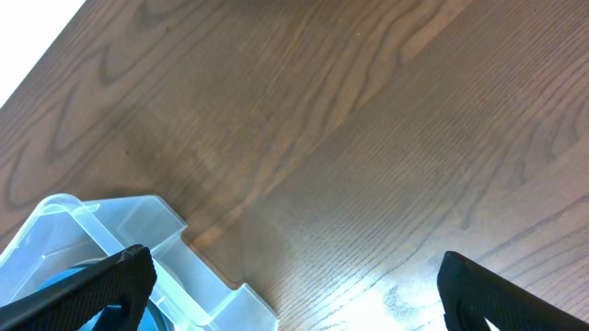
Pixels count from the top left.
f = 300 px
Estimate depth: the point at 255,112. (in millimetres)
364 mm
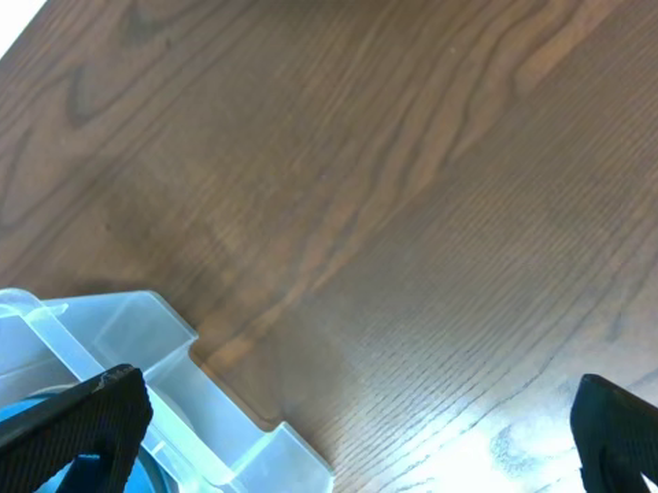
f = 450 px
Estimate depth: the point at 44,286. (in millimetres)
432 mm
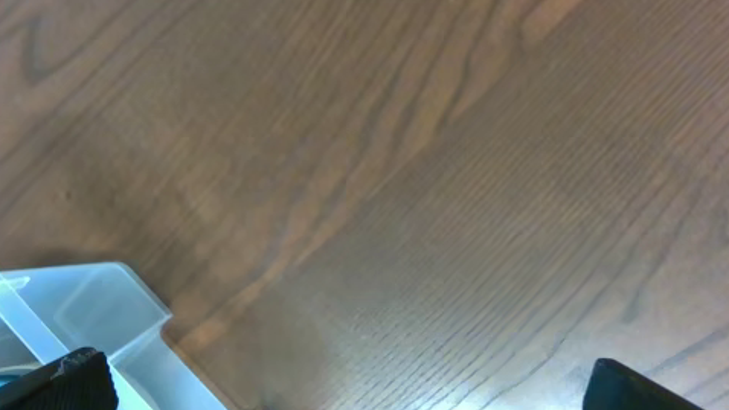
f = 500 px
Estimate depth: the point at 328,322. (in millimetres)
364 mm
